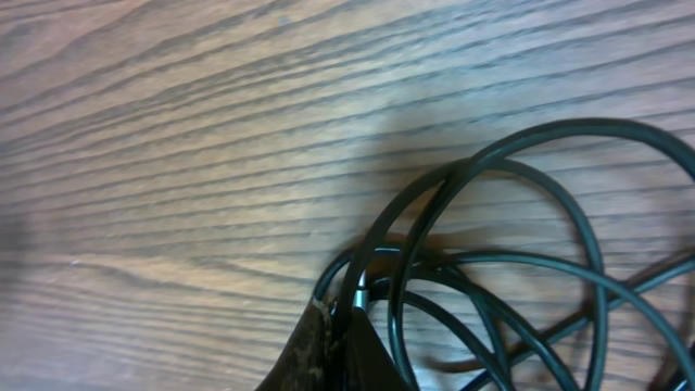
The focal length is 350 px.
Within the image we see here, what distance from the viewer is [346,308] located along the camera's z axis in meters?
0.088

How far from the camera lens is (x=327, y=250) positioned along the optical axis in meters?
0.148

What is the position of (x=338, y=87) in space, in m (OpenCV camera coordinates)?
(-0.002, -0.042, 0.139)

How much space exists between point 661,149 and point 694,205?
0.070ft

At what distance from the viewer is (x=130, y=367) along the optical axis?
0.597 ft

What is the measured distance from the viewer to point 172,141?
16.1 cm

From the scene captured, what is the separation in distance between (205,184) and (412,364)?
0.118 meters

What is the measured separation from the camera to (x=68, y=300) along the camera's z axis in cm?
18.8

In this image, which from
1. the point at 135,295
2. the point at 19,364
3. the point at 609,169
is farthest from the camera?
the point at 19,364

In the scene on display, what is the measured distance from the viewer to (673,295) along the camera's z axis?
11.8 cm

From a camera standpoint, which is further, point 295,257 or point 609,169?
point 295,257

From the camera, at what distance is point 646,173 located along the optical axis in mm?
117

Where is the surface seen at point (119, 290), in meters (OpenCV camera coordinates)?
(-0.115, 0.049, 0.178)

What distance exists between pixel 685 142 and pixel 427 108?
83mm

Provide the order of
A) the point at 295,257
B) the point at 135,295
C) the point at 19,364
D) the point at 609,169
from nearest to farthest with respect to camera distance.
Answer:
1. the point at 609,169
2. the point at 295,257
3. the point at 135,295
4. the point at 19,364

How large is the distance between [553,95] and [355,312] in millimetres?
100

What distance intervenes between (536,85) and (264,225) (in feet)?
0.389

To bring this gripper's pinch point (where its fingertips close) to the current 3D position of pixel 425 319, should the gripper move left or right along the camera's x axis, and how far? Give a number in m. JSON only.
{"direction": "right", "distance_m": 0.032}

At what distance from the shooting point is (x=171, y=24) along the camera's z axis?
0.155m

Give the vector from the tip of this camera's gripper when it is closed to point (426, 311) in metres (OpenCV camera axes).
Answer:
(0.032, 0.010, 0.040)

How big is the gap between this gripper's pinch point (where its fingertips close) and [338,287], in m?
0.053

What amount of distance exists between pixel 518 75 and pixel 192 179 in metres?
0.140

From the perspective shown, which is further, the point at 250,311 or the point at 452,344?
the point at 250,311

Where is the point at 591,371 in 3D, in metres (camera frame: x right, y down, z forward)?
(0.088, 0.064, 0.125)

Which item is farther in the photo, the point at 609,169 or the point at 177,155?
the point at 177,155

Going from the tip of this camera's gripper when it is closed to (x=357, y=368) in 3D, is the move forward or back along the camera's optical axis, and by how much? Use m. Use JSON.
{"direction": "back", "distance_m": 0.033}

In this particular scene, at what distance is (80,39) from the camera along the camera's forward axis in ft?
0.552
